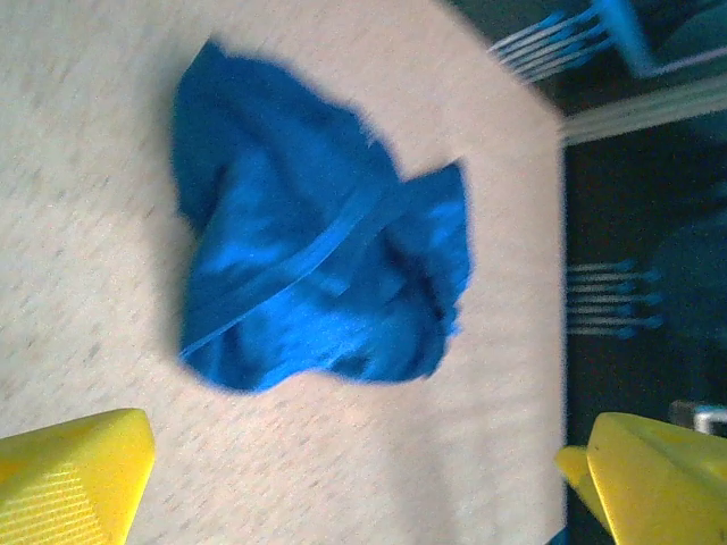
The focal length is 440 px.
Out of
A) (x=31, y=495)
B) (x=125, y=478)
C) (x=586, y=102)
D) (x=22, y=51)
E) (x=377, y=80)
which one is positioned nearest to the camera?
(x=31, y=495)

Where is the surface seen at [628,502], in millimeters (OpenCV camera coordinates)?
(49, 42, 80)

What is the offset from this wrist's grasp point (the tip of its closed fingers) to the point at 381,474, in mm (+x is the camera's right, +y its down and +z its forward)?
(15, 151, 310)

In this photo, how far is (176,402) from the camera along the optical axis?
27.2cm

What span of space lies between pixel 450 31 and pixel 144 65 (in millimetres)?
392

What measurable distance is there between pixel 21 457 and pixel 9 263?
19.2 centimetres

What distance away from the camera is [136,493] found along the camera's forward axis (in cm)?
8.9

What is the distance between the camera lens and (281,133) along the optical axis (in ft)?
0.814

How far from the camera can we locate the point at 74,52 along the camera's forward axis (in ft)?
0.792

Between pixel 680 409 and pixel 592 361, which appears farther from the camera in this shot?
pixel 592 361

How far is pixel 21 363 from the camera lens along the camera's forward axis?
217mm

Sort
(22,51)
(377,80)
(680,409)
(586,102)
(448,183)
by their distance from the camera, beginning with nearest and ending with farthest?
(22,51) < (680,409) < (377,80) < (448,183) < (586,102)

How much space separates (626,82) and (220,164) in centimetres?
68.6

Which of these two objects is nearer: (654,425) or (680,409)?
(654,425)

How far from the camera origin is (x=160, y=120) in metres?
0.274

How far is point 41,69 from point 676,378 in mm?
823

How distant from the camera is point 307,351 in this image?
0.319m

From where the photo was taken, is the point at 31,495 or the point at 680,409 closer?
the point at 31,495

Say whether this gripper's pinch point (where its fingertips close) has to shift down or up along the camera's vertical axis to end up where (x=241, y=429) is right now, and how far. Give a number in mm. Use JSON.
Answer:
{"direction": "down", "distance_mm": 75}

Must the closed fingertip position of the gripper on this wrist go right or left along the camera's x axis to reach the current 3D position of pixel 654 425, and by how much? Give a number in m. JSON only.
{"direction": "right", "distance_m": 0.053}

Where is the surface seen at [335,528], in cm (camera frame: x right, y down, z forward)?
(-2.3, 21.1, 36.0)

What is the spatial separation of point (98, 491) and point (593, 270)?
0.808 metres

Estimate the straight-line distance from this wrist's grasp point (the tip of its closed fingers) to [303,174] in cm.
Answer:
19.1

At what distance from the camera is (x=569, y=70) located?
0.652m

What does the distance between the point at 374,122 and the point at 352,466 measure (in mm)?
313

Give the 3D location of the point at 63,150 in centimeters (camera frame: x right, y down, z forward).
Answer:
(-16.2, -6.5, 23.5)

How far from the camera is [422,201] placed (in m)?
0.444
